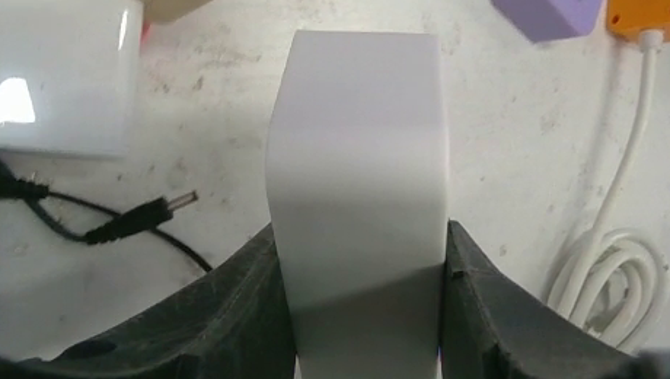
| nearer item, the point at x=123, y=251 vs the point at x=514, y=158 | point at x=123, y=251 |
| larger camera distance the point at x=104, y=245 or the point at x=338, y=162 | point at x=104, y=245 |
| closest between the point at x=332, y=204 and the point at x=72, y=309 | point at x=332, y=204 |
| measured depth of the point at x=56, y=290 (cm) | 20 |
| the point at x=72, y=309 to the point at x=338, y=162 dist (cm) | 14 |
